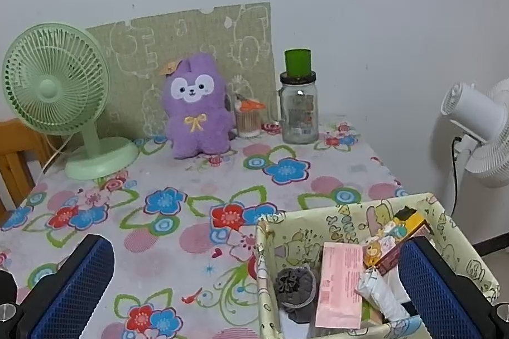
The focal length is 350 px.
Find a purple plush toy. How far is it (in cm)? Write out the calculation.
Position in the image: (200, 122)
Edges: (165, 108), (224, 101)
Apparent size = √((224 - 165)² + (108 - 101)²) = 59 px
Real size ≈ 12.5 cm
Depth = focal length · real size / apparent size = 350 · 12.5 / 59 = 74.2 cm
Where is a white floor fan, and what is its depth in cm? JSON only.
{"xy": [504, 124], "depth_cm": 66.0}
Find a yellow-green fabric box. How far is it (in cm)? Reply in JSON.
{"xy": [290, 237], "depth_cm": 34.6}
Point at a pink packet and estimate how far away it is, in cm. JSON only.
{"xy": [340, 300], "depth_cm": 27.1}
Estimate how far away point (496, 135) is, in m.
0.676
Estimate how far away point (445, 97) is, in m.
0.763
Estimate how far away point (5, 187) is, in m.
0.819
